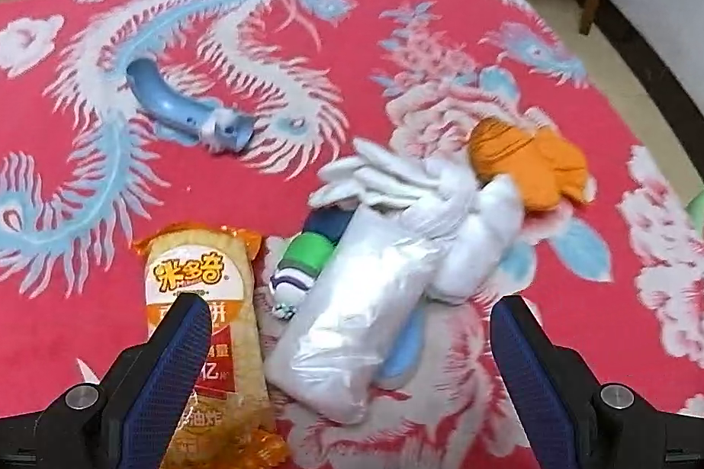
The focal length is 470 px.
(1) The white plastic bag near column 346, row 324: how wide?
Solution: 1.3 in
